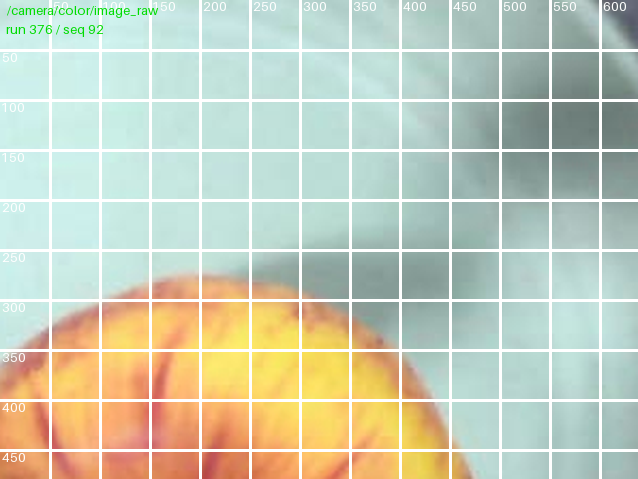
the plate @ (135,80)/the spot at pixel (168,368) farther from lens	the plate @ (135,80)
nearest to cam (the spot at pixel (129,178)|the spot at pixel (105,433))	the spot at pixel (105,433)
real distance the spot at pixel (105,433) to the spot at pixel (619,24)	126 millimeters
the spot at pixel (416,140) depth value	175 millimeters
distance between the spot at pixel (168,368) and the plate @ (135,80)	93 millimeters
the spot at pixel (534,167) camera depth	172 millimeters
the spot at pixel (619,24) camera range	179 millimeters
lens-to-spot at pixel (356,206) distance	174 millimeters
